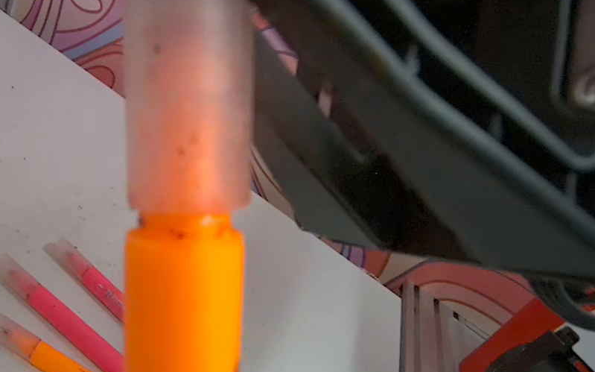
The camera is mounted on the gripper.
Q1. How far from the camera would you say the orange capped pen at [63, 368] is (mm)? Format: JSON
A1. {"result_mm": 289}

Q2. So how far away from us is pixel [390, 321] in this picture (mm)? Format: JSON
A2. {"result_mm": 612}

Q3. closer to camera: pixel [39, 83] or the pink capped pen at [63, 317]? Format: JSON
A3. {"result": "pink capped pen at [63, 317]"}

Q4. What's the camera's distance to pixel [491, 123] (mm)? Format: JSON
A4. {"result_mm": 77}

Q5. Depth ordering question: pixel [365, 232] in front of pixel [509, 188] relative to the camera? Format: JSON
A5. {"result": false}

